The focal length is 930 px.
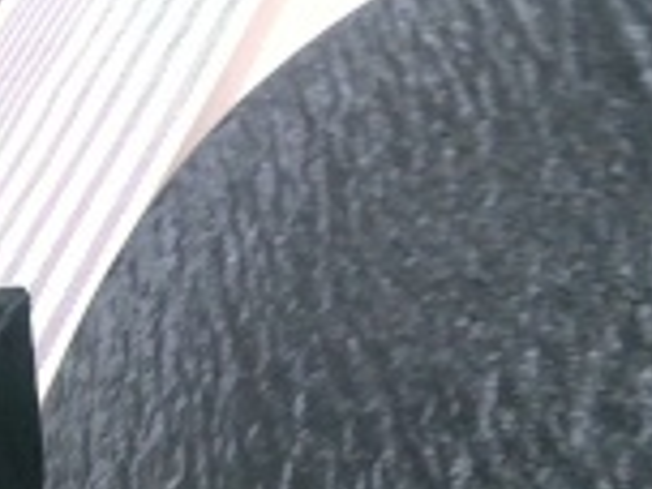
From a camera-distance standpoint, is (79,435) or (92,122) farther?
(92,122)

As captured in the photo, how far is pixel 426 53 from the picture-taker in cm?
22.3

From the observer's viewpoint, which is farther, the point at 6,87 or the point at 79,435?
the point at 6,87

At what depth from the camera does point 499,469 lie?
0.161 metres

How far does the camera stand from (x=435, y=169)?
0.207 metres

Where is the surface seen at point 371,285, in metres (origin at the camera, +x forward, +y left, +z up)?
(0.200, -0.010, -0.009)

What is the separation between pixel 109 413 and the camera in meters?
0.219

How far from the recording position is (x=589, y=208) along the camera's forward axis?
0.586 feet

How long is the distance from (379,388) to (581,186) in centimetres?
5.6

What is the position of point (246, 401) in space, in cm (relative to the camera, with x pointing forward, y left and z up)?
(20.2, 1.7, -3.4)

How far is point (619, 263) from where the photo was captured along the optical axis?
0.169 meters

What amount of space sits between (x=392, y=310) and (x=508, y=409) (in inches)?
1.44

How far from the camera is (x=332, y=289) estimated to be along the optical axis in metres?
0.205

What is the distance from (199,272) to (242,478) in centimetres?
5.7

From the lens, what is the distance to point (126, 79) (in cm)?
35.4

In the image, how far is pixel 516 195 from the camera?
19.1 centimetres

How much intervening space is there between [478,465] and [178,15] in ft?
0.813

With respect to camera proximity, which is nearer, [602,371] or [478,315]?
[602,371]

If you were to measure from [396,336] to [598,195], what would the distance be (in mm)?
48

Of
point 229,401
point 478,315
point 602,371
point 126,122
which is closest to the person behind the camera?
point 602,371

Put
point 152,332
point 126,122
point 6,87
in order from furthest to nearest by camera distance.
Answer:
point 6,87 > point 126,122 > point 152,332

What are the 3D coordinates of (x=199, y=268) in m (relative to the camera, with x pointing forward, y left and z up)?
(0.228, 0.031, -0.006)

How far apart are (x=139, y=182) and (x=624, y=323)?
18.7cm
